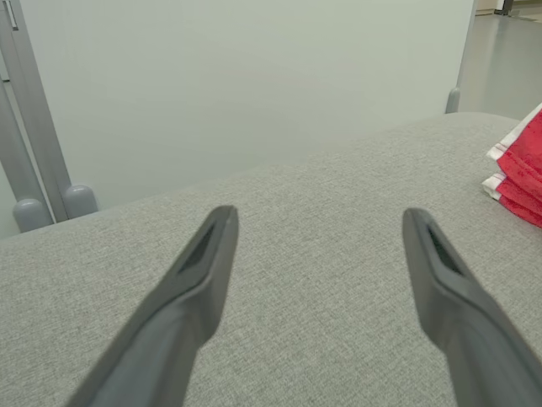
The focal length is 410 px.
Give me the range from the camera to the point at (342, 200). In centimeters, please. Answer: 35.8
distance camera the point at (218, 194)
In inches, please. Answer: 15.3
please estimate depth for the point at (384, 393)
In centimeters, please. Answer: 20.1
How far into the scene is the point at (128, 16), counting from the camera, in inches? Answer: 23.5
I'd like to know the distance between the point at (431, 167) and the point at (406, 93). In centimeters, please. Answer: 65.0
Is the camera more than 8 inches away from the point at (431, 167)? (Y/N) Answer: Y
